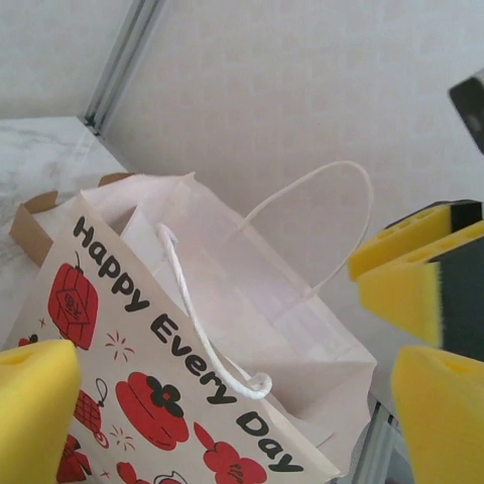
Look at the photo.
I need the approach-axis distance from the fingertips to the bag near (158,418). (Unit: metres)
Around 0.092 m forward.
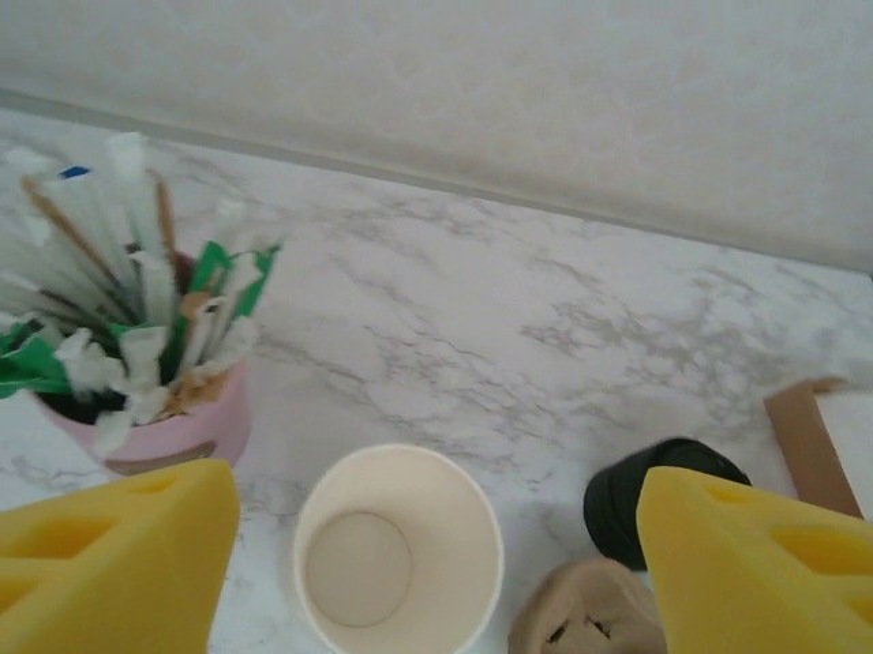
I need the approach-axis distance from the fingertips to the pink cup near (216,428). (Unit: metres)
Around 0.162 m forward.
